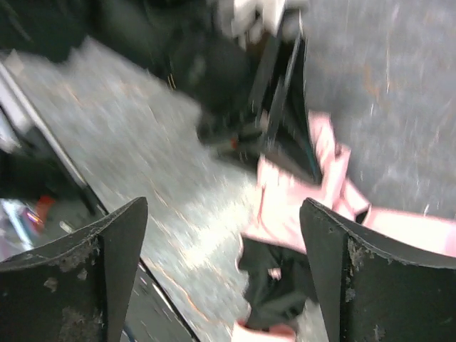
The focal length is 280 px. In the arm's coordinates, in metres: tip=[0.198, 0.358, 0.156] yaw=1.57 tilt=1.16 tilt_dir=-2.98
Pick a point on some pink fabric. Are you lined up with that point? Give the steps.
Pink fabric: pixel (282, 194)
Going straight down, the gripper lands at: (261, 218)
Gap right in the image ≈ 0.018 m
Gap up in the image ≈ 0.019 m
Image right, in the arm's axes = (cos(yaw), sin(yaw)) = (cos(1.57), sin(1.57)) = (0.001, 1.000)
Image up, in the arm's axes = (-sin(yaw), cos(yaw)) = (-1.000, 0.001)
Move = gap right · image right + gap up · image up = 0.018 · (0.001, 1.000) + 0.019 · (-1.000, 0.001) = (-0.019, 0.018) m
Goal = tip + move = (0.198, 0.358) + (-0.019, 0.018) = (0.179, 0.376) m
Length of the move = √((-0.019)² + 0.018²) = 0.026 m
Lined up (within 0.02 m)? 0.026 ≥ 0.02, so no
